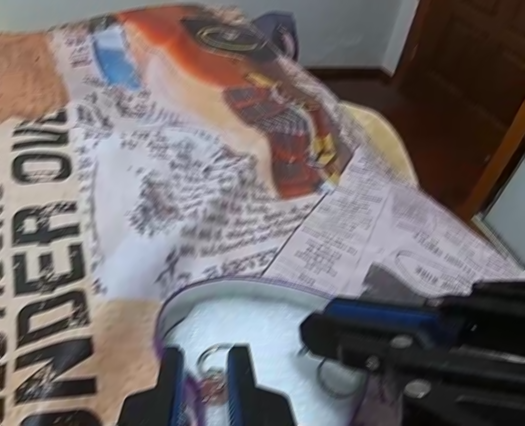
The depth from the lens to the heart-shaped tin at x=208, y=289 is nineteen centimetres.
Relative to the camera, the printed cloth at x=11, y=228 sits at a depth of twenty centimetres.
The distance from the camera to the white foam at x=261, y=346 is eighteen centimetres.
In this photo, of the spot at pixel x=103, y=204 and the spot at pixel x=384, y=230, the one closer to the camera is the spot at pixel x=103, y=204.
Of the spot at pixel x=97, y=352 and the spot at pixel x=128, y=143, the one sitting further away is the spot at pixel x=128, y=143.
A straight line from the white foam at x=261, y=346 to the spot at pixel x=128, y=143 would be seventeen centimetres long.
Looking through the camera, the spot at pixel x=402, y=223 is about twenty-nine centimetres away.
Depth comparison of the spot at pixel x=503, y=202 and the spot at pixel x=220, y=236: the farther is the spot at pixel x=503, y=202.
